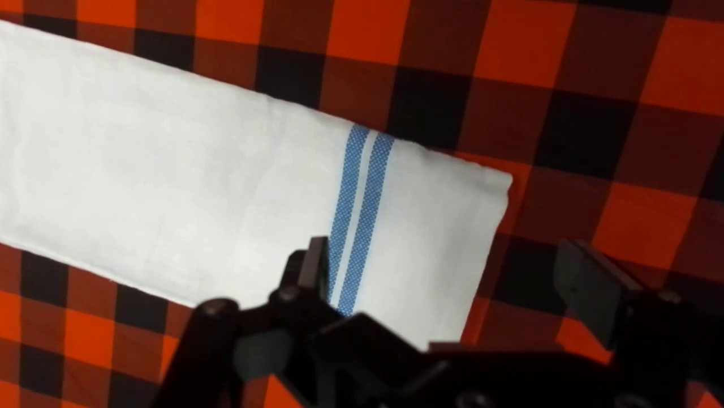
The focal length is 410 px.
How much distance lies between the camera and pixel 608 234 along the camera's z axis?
22.3 centimetres

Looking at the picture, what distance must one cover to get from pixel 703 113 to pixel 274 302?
0.730 ft

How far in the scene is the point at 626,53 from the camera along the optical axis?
0.20m

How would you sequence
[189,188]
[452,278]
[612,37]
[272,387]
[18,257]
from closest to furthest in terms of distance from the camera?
[612,37] → [452,278] → [189,188] → [272,387] → [18,257]

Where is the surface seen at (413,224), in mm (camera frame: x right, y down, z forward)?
(30, 12, 240)

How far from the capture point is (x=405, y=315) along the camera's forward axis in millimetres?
253

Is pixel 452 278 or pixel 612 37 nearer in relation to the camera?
pixel 612 37

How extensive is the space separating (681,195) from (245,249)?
246 mm

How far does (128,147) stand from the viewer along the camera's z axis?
0.27 meters

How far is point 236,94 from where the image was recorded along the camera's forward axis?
0.807 feet

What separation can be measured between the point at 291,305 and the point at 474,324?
0.17m

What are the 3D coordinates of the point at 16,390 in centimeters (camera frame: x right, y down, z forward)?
(-28.0, 15.1, 33.8)

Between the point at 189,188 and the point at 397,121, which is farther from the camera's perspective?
the point at 189,188

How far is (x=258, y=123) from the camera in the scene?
247 mm

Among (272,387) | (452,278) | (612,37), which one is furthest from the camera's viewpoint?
(272,387)

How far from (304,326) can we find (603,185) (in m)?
0.19

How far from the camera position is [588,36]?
20.6 cm

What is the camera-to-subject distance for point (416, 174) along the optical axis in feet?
0.77

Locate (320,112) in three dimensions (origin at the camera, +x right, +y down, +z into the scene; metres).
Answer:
(-0.023, -0.052, 0.239)

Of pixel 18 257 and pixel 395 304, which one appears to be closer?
pixel 395 304

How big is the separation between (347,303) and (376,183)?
7.8 cm

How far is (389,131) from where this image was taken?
234 mm

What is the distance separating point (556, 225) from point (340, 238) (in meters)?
0.12
